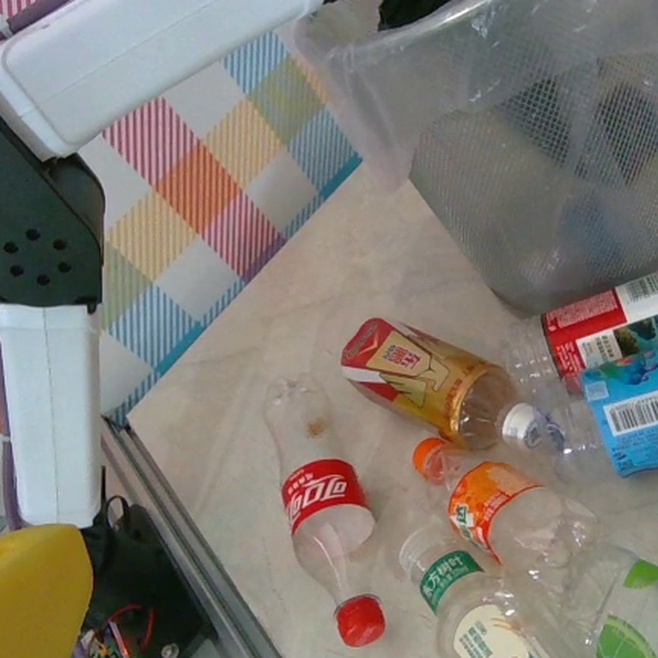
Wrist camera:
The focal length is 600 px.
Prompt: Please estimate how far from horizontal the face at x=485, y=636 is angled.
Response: 3 deg

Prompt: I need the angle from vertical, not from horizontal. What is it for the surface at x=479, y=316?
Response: 90 deg

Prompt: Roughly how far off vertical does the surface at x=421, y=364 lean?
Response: 88 deg

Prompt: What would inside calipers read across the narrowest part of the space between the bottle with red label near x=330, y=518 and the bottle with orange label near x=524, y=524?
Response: 42mm

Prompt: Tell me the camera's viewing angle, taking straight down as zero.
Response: 54 deg

